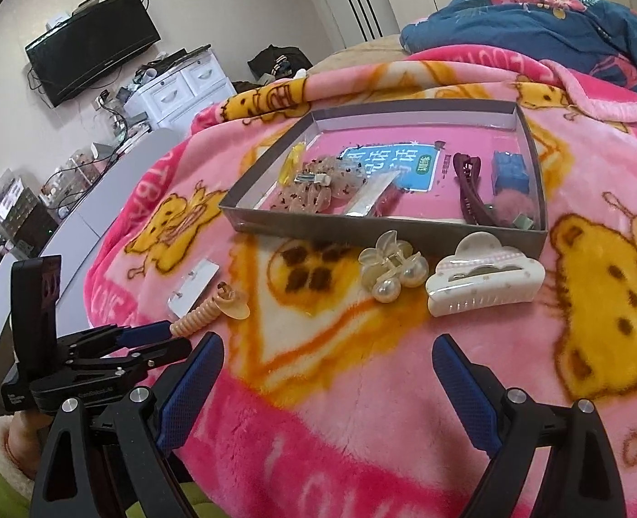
the pearl clip near (390, 272) depth (centimeters):
17
the shallow grey cardboard box near (376, 231) depth (centimeters):
20
the surface at (295, 450) depth (centimeters):
14
the surface at (409, 438) depth (centimeters):
12
the surface at (414, 341) depth (centimeters):
16
the pink cartoon blanket near (354, 418) depth (centimeters):
14
depth to the surface at (361, 498) (centimeters):
11
estimated 3D distance, the shallow grey cardboard box near (376, 231) to the pink cartoon blanket near (354, 418) (centimeters):
13
